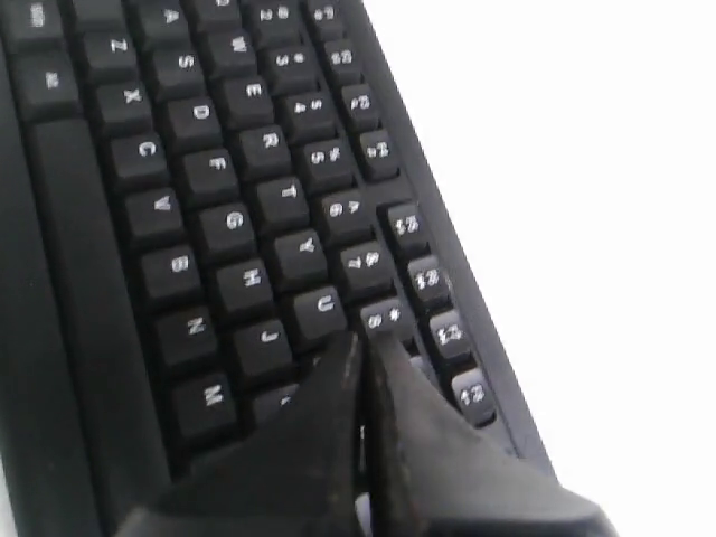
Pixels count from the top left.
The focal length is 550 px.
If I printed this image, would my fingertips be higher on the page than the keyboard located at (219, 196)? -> no
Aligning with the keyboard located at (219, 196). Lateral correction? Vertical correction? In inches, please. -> 1.7 to the left, then 1.1 up
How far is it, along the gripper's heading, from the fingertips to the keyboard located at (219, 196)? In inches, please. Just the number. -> 2.6
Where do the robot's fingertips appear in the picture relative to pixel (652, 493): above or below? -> above
